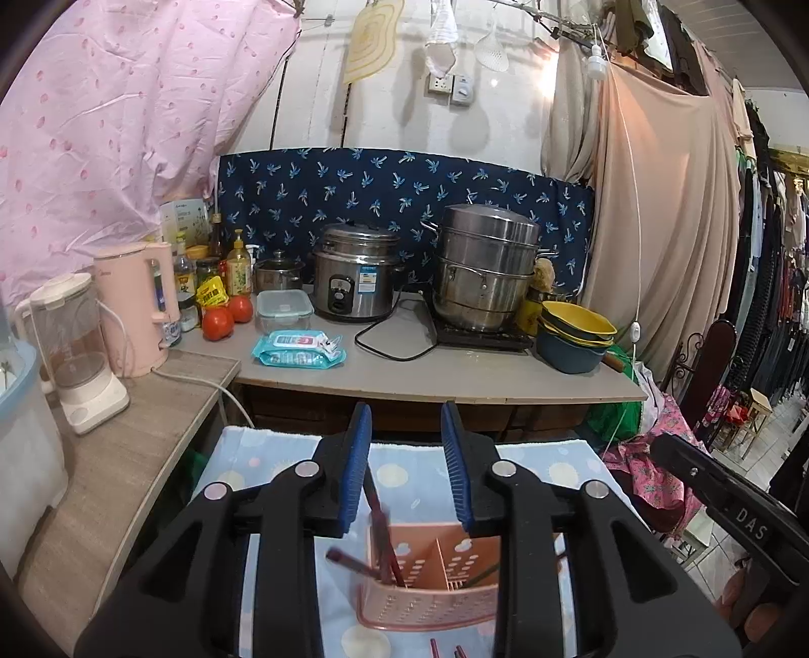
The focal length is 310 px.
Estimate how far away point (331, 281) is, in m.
0.81
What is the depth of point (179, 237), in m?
0.67
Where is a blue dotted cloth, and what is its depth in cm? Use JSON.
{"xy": [546, 471], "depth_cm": 46.1}
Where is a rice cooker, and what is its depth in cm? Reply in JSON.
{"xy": [354, 274], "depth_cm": 80.8}
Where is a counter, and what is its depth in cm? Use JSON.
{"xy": [455, 370], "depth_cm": 71.4}
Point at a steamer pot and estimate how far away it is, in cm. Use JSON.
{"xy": [486, 263], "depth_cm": 74.6}
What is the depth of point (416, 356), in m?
0.74
